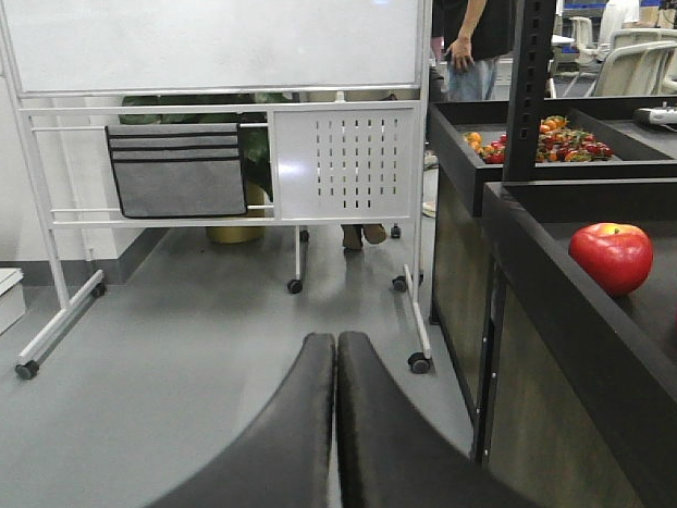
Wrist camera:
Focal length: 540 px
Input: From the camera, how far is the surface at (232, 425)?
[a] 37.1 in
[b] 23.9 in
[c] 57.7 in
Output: c
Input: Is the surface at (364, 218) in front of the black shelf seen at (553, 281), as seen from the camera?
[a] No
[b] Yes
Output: a
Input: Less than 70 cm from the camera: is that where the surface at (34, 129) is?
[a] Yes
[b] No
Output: b
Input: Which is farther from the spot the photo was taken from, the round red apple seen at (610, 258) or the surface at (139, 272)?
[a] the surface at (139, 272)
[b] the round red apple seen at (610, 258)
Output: a
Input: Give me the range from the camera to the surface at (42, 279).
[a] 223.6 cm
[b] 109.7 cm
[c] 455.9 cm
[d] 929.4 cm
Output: a
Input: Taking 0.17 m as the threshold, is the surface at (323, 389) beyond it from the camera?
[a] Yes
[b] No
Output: b
